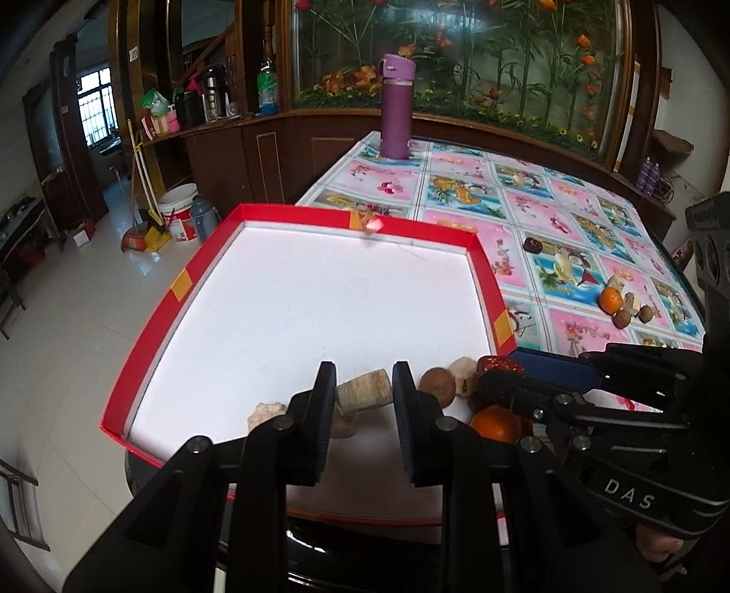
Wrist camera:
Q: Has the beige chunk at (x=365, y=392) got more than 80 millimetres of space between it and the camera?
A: Yep.
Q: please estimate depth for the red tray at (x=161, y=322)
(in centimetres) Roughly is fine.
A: 17 centimetres.
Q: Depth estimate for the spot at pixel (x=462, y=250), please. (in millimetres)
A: 285 millimetres.
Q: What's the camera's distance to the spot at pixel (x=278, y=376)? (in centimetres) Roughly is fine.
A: 18 centimetres.
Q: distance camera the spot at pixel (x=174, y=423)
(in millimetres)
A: 141 millimetres.
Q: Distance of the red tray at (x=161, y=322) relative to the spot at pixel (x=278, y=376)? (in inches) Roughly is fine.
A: 4 inches.
